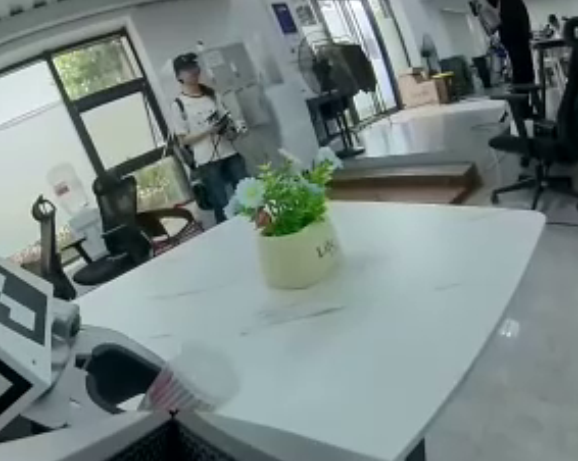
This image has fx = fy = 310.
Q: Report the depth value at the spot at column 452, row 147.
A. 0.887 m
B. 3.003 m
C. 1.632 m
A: B. 3.003 m
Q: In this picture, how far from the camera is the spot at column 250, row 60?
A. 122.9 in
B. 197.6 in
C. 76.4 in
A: A. 122.9 in
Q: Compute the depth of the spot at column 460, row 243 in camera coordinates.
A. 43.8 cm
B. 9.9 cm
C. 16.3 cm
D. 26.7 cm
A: A. 43.8 cm
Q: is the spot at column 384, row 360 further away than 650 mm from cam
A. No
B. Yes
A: A. No
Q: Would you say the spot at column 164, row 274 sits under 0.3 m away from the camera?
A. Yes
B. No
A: B. No
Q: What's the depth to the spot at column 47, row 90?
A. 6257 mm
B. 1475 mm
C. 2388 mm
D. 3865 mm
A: C. 2388 mm
